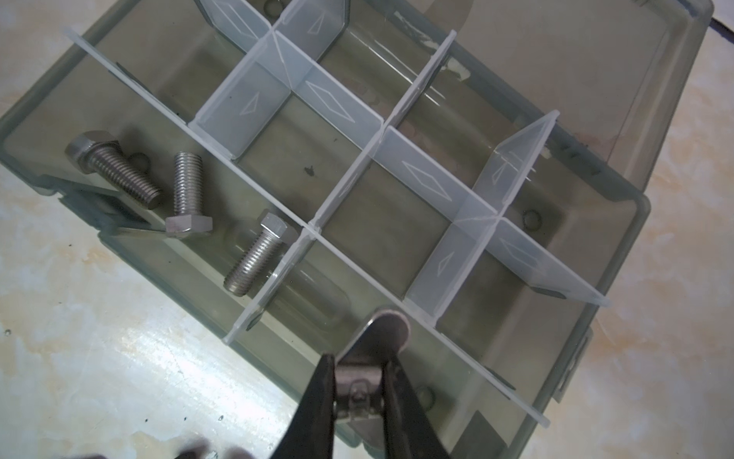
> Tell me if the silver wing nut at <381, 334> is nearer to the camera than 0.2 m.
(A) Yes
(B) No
(A) Yes
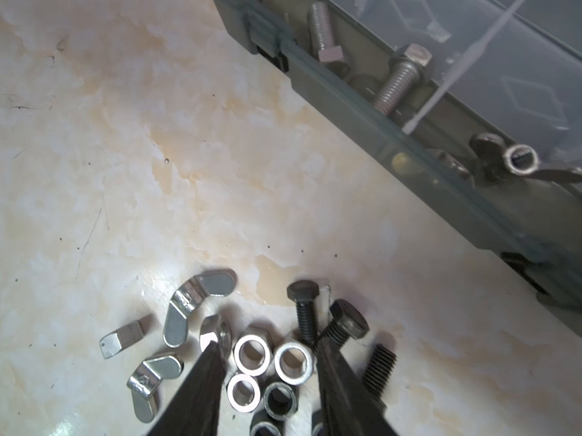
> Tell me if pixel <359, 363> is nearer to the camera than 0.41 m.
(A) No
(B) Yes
(B) Yes
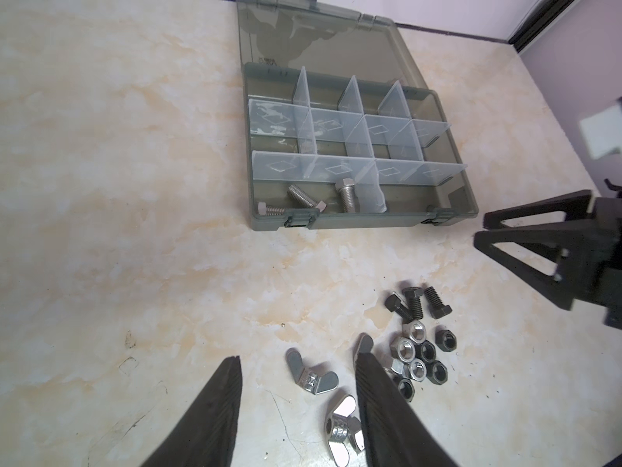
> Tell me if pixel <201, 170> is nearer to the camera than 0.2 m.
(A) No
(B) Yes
(A) No
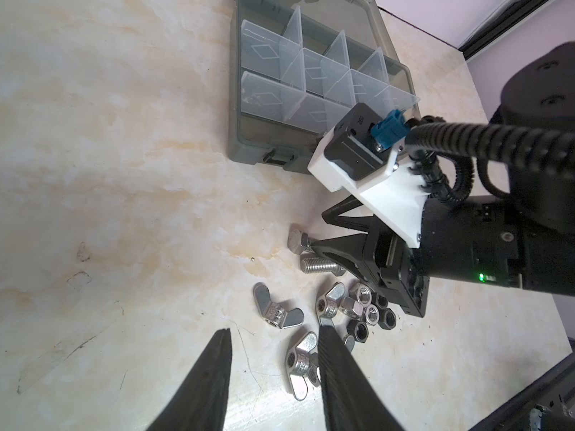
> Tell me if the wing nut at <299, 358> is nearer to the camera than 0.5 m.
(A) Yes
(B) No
(A) Yes
